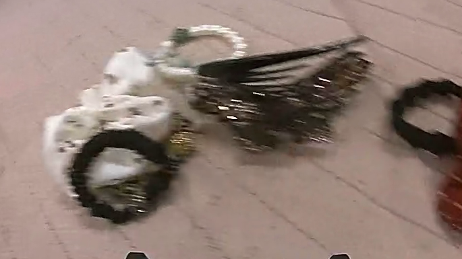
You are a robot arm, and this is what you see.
Operator: Do you know how wide the black scrunchie at (136, 141) is?
A: 9.3cm
B: 5.3cm
Robot: B
